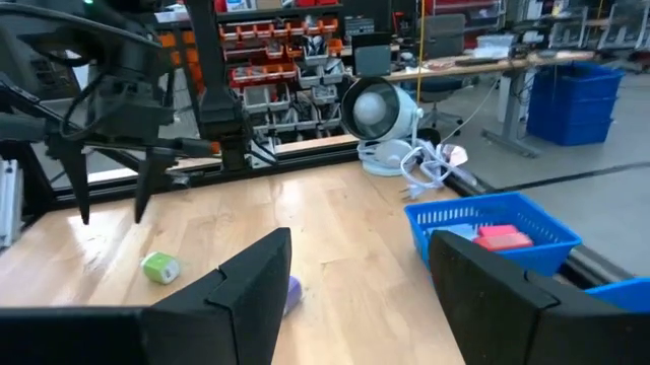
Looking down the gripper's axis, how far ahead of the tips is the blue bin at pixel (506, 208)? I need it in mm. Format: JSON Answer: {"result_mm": 292}
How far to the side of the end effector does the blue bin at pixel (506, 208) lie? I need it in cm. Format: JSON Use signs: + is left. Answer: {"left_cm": -22}
